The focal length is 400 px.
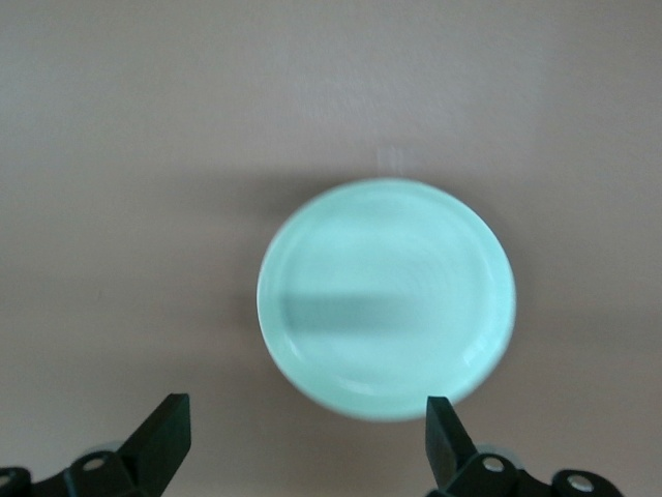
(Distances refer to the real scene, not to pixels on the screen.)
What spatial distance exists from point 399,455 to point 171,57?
0.362 metres

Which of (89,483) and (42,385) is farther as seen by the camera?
(42,385)

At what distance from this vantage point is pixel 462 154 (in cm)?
27.8

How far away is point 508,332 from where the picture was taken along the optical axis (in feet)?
0.967

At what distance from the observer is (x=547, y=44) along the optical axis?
0.841ft

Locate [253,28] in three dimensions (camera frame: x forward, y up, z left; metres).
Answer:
(0.263, 0.148, 0.053)

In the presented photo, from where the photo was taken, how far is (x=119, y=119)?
0.285 metres

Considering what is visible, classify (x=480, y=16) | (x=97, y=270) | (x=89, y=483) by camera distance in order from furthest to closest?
(x=97, y=270) > (x=480, y=16) > (x=89, y=483)

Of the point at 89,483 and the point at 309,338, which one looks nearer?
the point at 89,483

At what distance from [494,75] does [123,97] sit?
255mm

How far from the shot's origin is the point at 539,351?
0.317m

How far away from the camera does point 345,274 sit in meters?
0.306

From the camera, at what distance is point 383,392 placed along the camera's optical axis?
329 millimetres

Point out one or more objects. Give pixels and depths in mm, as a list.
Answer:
- green plate (387,298): 309 mm

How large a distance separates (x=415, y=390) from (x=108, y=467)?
26.0cm

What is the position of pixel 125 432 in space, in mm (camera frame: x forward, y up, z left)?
(359, -162, 189)

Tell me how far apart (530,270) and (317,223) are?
0.536 feet

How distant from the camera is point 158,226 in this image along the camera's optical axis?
30.5cm
